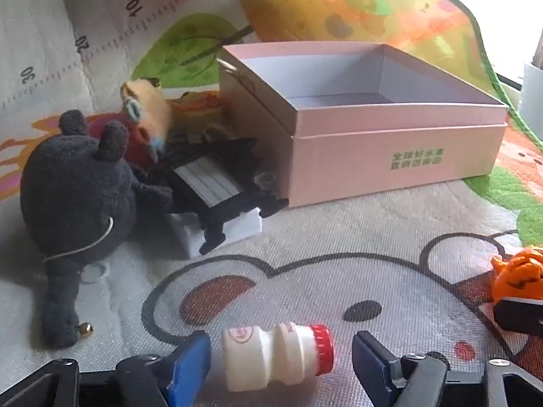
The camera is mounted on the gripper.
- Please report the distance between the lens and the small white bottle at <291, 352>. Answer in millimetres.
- 136 mm from the camera.
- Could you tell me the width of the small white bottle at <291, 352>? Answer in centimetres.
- Something like 2.1 cm.
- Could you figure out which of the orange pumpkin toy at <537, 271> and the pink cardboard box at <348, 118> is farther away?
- I think the pink cardboard box.
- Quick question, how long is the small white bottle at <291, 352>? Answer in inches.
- I'd guess 1.6 in.
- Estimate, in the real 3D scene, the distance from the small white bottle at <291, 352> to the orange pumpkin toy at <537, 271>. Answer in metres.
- 0.136 m
